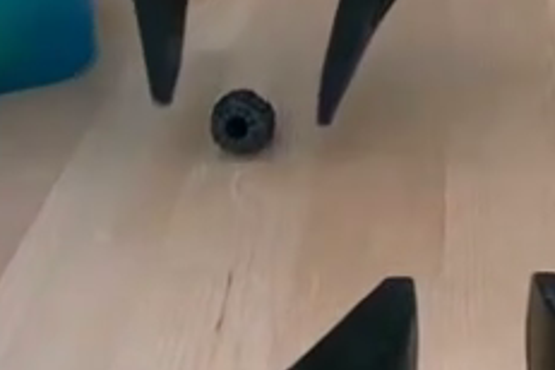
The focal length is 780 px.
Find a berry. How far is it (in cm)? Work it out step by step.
Position in the image: (241, 121)
Edges: (210, 122), (275, 122)
Size in the image = 275 - 210 = 65 px
True size ≈ 2.3 cm
Depth = focal length × true size / size in the image = 780 × 2.3 / 65 = 27.6 cm
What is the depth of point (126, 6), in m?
0.374
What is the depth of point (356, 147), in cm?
28.7
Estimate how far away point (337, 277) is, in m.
0.240
